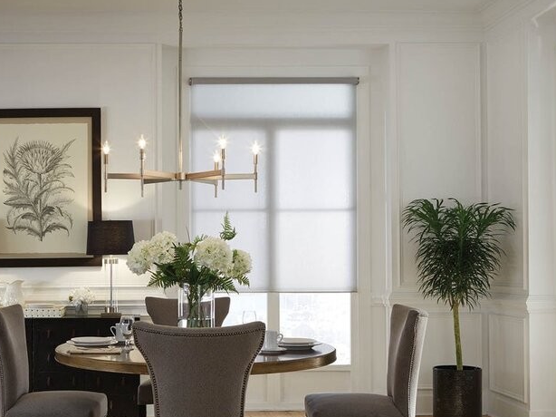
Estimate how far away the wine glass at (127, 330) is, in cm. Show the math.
Opposite edges: (126, 315), (126, 346)
Real size ≈ 15.8 cm
Apparent size = 346 - 315 = 31 px
Focal length ≈ 790 px
Distance from the camera = focal length × real size / apparent size = 790 × 15.8 / 31 = 402.6 cm
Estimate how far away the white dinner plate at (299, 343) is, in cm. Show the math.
Opposite edges: (278, 343), (320, 343)
Real size ≈ 20.8 cm
Apparent size = 320 - 278 = 42 px
Distance from the camera = focal length × real size / apparent size = 790 × 20.8 / 42 = 391.2 cm
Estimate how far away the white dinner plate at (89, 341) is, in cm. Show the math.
Opposite edges: (67, 342), (117, 342)
Real size ≈ 25.6 cm
Apparent size = 117 - 67 = 50 px
Distance from the camera = focal length × real size / apparent size = 790 × 25.6 / 50 = 404.5 cm
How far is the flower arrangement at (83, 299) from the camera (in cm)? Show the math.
Opposite edges: (68, 298), (95, 298)
Real size ≈ 19.7 cm
Apparent size = 95 - 68 = 27 px
Distance from the camera = focal length × real size / apparent size = 790 × 19.7 / 27 = 576.4 cm
